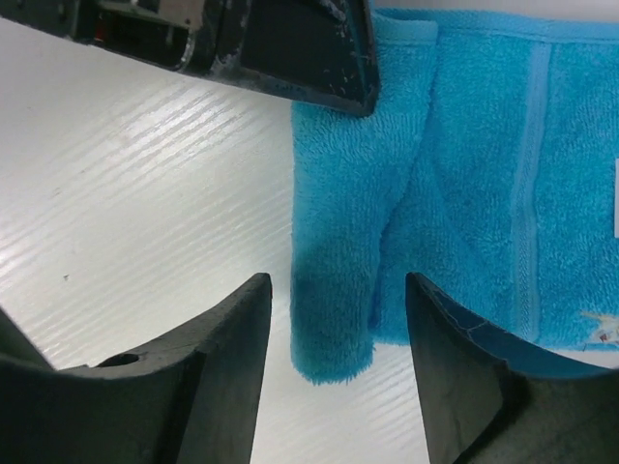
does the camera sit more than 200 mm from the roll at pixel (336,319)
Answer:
no
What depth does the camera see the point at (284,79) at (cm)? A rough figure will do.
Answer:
Maybe 10 cm.
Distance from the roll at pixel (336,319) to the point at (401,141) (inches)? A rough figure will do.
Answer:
About 3 in, straight-line.
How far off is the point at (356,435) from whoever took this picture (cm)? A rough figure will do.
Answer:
It's roughly 20 cm from the lens.
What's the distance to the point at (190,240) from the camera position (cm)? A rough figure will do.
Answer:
Roughly 18 cm from the viewpoint.
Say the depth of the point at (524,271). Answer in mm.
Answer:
About 156 mm.
